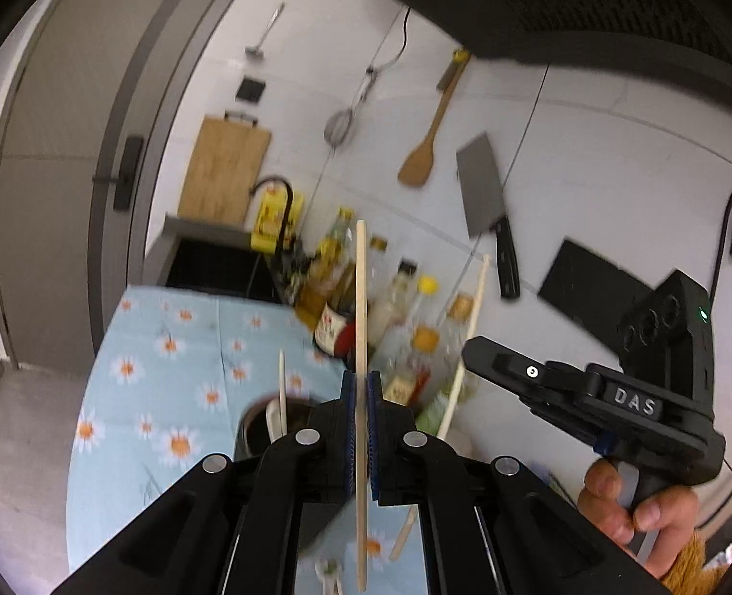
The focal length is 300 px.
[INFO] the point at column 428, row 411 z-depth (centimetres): 41
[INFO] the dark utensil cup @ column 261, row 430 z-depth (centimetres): 21
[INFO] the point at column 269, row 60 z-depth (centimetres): 75
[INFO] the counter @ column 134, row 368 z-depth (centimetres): 34
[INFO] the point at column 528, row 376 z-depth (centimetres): 13
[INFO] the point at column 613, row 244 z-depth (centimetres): 27
